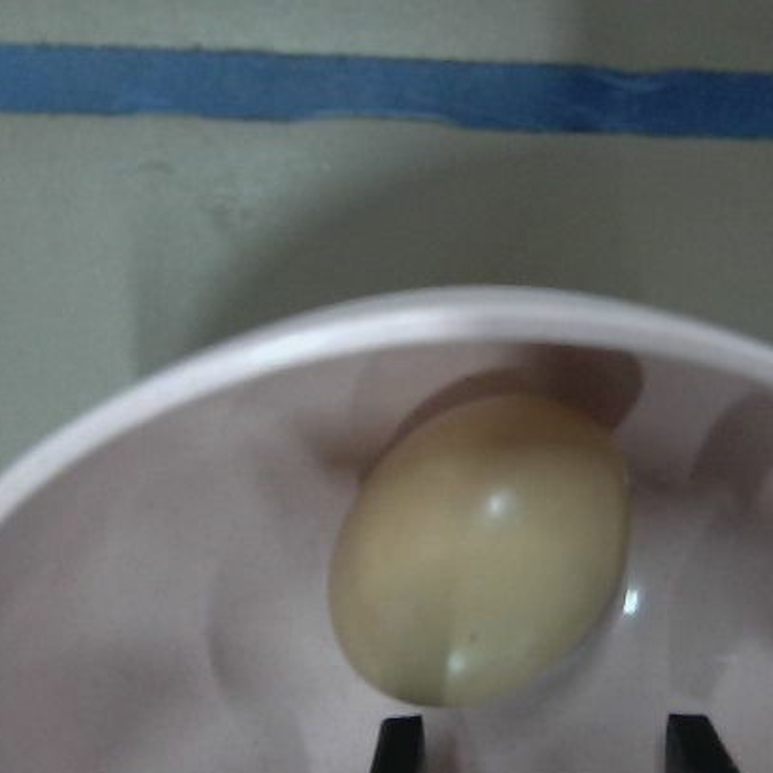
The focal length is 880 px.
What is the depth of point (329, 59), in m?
0.13
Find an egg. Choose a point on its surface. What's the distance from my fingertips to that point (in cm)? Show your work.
Where the fingertips would meet: pixel (543, 771), depth ~ 16.0 cm
Egg: pixel (480, 556), depth ~ 13.3 cm
Ahead = object depth - fingertip depth = 13.3 - 16.0 = -2.7 cm
Right of the fingertips ~ -1.2 cm
Down from the fingertips ~ -4.2 cm
Total distance = sqrt(ahead**2 + right**2 + down**2) = sqrt((-2.7)**2 + (-1.2)**2 + (-4.2)**2) = 5.1 cm
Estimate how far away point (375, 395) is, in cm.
14.5
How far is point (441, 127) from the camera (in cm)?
13.8
